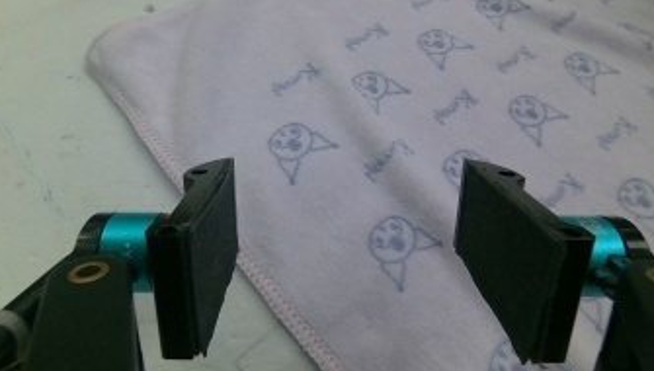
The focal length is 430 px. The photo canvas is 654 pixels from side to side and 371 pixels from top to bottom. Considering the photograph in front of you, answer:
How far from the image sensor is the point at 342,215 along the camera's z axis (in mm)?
172

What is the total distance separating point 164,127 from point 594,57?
234 millimetres

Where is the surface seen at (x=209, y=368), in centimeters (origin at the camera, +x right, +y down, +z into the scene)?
(-3.8, 6.0, 13.9)

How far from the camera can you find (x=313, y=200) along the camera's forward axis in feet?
0.570

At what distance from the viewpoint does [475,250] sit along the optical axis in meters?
0.100

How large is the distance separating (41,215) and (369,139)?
0.137 meters

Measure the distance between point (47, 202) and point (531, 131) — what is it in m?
0.215

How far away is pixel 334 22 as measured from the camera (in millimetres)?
231

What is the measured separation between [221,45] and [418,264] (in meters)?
0.143

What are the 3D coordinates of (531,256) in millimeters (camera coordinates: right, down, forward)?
(37, 13, 78)

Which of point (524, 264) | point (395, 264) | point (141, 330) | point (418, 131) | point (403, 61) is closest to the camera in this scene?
point (524, 264)

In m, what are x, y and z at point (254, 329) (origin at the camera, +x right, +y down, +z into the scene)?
(-0.025, 0.049, 0.147)

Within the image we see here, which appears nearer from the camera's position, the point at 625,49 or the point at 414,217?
the point at 414,217

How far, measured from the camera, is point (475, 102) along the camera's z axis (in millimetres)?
212

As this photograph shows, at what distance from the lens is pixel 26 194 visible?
16.0 centimetres

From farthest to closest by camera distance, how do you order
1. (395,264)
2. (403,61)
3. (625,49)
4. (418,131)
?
(625,49), (403,61), (418,131), (395,264)

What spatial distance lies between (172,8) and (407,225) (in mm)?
169

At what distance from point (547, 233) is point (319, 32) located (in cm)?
18.2

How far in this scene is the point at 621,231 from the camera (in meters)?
0.080

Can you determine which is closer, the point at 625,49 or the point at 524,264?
the point at 524,264

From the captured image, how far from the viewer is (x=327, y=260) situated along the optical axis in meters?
0.162

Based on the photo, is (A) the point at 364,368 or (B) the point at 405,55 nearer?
(A) the point at 364,368

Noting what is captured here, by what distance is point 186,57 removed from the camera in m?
0.206
